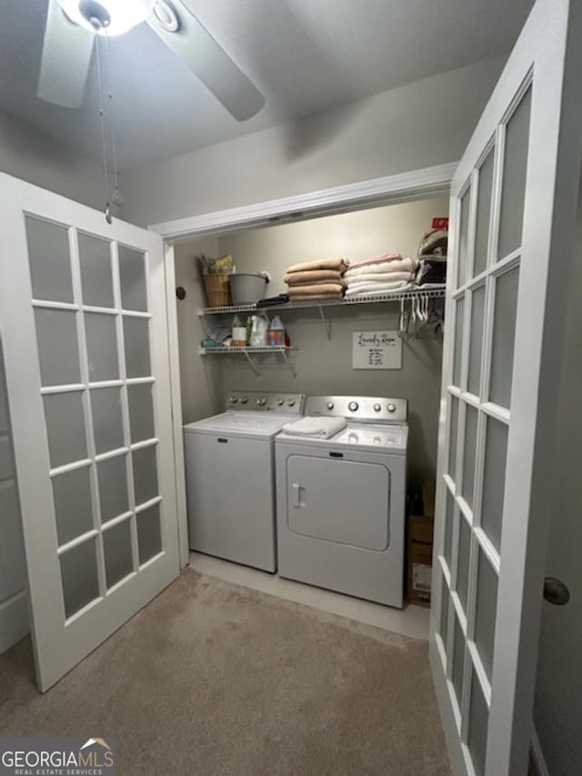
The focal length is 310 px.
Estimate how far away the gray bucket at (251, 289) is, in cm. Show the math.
Edge pixels: (229, 283), (268, 283)
True size: about 29.9 cm
Size in pixels = 268 - 229 = 39 px
Depth = focal length * true size / size in pixels = 310 * 29.9 / 39 = 237.7 cm
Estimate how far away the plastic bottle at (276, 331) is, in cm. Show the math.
Edge pixels: (277, 315), (276, 347)
True size: about 24.2 cm
Size in pixels = sqrt((277 - 276)^2 + (347 - 315)^2) = 32 px
Depth = focal length * true size / size in pixels = 310 * 24.2 / 32 = 234.4 cm
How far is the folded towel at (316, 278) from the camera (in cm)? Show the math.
Edge pixels: (283, 280), (342, 274)
True size: about 38.7 cm
Size in pixels = sqrt((342 - 283)^2 + (280 - 274)^2) = 59 px
Depth = focal length * true size / size in pixels = 310 * 38.7 / 59 = 203.3 cm
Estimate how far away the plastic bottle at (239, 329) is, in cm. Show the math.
Edge pixels: (237, 315), (237, 346)
True size: about 24.1 cm
Size in pixels = 346 - 315 = 31 px
Depth = focal length * true size / size in pixels = 310 * 24.1 / 31 = 241.0 cm
